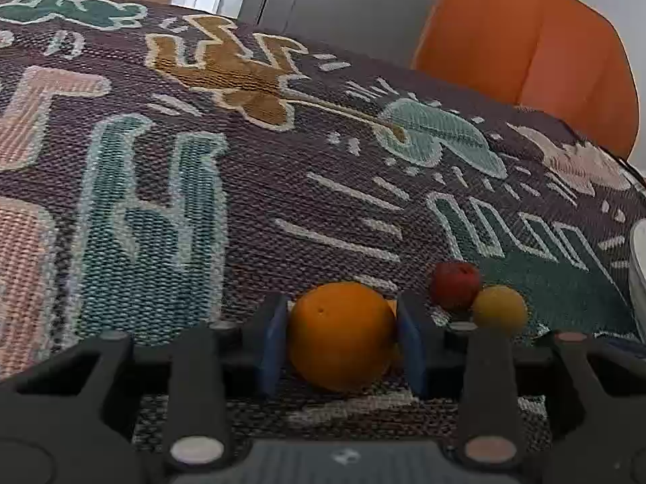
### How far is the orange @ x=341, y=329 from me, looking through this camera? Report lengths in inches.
5.2 inches.

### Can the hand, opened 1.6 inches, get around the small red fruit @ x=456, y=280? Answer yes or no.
Yes.

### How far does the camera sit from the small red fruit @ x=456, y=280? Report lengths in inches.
8.7 inches.

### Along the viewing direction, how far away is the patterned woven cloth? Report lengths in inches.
7.8 inches.

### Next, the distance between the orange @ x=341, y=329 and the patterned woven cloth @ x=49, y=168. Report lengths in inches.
6.1 inches.

